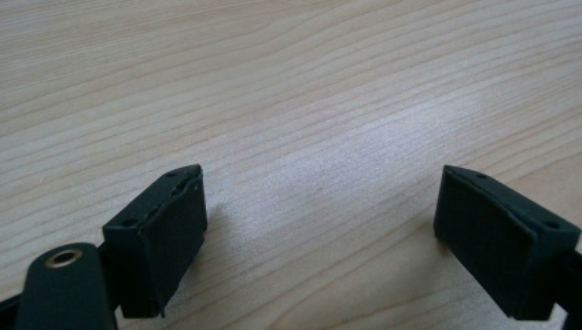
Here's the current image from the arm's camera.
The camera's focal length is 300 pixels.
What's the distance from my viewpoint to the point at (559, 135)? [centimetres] Roughly 12 centimetres
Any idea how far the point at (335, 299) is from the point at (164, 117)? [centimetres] Roughly 10 centimetres
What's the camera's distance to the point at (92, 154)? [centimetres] Roughly 12 centimetres
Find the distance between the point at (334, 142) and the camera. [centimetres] Roughly 12 centimetres
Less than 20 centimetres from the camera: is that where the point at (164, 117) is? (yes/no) Yes
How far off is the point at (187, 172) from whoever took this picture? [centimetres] Roughly 9 centimetres
